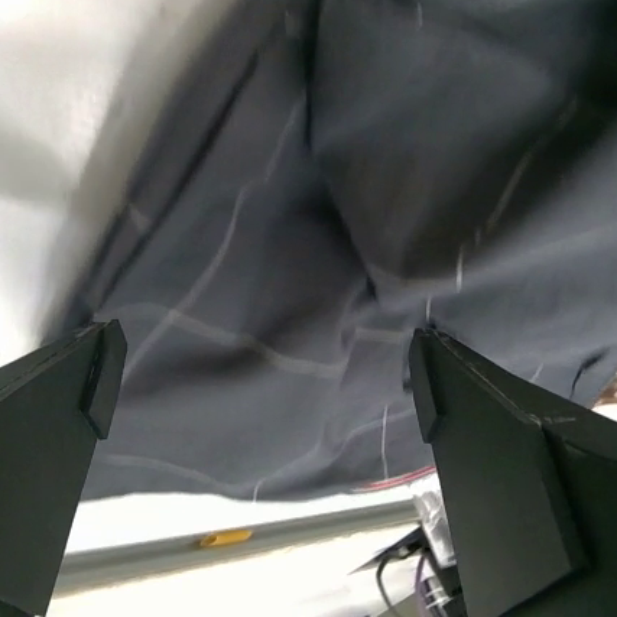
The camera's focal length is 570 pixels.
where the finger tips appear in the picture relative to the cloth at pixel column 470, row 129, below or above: below
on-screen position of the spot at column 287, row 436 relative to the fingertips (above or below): below
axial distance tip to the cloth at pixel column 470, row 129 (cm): 5
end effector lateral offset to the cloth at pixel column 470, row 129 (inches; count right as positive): +2
